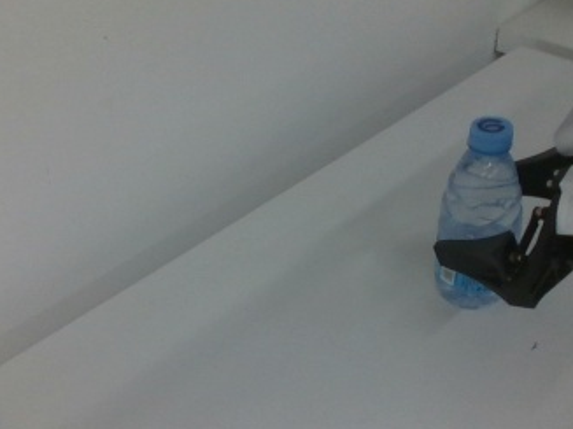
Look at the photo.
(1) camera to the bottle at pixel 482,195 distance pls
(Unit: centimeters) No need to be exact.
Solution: 61 centimeters
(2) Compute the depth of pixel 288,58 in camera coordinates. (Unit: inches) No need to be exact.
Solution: 30 inches
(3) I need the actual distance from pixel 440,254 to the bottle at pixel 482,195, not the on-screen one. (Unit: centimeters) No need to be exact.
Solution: 6 centimeters
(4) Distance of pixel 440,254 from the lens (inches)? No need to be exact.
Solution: 24 inches
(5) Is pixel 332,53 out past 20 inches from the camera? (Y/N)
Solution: Y
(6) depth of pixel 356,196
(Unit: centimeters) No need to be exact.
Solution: 78 centimeters
